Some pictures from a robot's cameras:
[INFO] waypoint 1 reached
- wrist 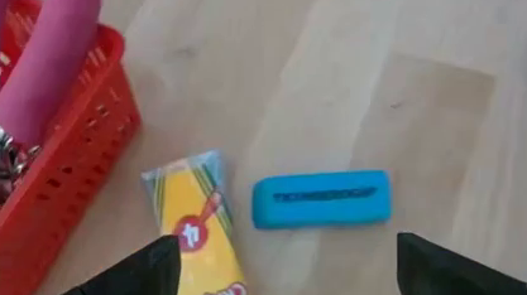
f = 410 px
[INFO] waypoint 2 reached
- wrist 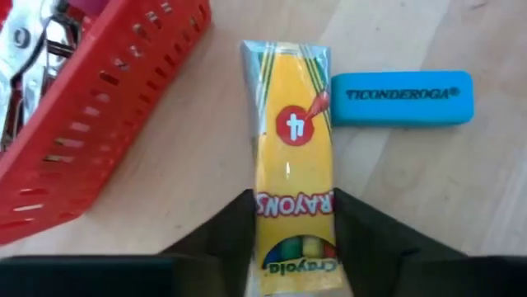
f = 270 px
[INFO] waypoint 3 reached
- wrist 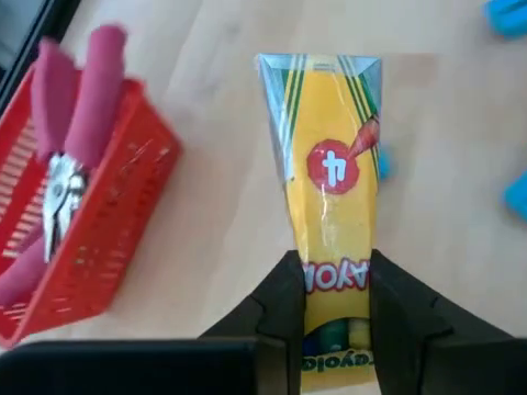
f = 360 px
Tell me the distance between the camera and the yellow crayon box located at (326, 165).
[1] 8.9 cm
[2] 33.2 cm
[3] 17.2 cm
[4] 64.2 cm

[1] 8.9 cm

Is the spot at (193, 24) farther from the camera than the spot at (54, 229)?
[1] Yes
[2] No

[1] Yes

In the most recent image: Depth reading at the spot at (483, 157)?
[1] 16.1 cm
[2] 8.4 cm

[1] 16.1 cm

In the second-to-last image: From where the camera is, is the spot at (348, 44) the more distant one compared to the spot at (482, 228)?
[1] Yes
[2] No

[1] Yes

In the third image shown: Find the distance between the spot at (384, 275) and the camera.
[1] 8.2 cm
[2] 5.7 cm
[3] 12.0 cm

[1] 8.2 cm

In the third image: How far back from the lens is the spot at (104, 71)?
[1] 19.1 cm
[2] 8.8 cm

[1] 19.1 cm

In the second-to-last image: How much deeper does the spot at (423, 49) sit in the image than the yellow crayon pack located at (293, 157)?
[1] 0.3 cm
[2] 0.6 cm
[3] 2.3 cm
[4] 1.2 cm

[3] 2.3 cm

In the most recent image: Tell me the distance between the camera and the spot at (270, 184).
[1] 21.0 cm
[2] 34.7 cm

[1] 21.0 cm

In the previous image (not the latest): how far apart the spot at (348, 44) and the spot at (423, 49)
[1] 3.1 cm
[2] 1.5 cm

[1] 3.1 cm

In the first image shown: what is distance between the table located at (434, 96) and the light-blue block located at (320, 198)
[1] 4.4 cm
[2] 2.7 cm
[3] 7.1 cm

[3] 7.1 cm

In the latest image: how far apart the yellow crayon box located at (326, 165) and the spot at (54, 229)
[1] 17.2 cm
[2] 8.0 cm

[1] 17.2 cm

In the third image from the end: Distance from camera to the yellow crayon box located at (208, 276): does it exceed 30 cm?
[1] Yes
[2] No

[2] No

